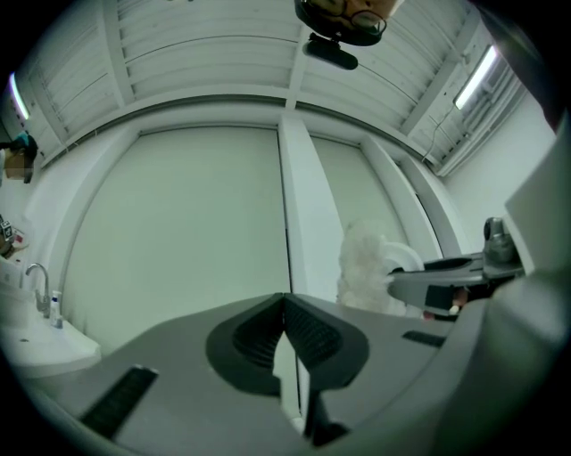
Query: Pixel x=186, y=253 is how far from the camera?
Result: 19.7 inches
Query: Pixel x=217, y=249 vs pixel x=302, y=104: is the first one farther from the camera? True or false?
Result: false
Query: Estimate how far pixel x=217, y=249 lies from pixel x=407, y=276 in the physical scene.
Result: 23.9 inches
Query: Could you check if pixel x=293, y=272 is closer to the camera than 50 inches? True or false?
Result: true
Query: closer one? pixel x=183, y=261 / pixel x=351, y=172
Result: pixel x=183, y=261
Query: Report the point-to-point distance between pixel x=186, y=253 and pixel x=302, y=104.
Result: 57.2 inches
